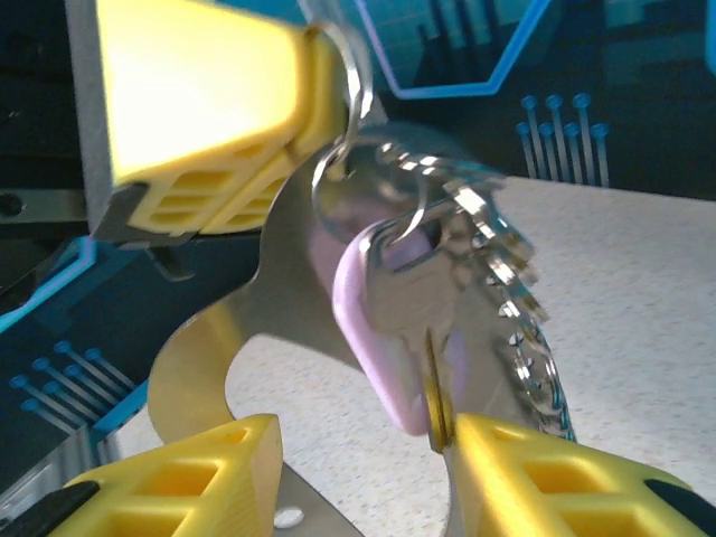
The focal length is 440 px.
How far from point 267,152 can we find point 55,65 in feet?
0.247

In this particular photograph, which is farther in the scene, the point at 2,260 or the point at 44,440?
the point at 44,440

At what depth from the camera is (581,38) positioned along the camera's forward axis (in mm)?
480

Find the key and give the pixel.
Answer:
[386,324]

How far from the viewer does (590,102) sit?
0.520m

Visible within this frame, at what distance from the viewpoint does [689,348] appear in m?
0.383

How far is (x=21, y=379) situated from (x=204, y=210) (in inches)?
28.82

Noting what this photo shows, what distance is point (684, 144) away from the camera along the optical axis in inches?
18.55

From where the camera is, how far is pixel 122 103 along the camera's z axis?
0.074 meters

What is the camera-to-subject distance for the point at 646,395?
0.370 meters

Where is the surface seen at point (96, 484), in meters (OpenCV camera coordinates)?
(-0.039, 0.031, 0.064)

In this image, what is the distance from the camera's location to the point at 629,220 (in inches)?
20.51

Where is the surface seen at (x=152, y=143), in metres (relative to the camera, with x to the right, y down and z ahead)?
(-0.036, -0.022, 0.075)

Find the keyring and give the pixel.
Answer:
(252,324)

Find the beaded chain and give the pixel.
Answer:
(526, 337)

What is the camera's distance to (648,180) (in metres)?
0.529

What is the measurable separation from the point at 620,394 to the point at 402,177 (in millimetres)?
398

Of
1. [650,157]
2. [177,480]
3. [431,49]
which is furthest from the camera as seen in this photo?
[431,49]

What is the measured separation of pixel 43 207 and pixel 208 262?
65.7cm

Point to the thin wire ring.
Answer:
(358,94)

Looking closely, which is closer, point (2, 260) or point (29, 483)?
point (2, 260)
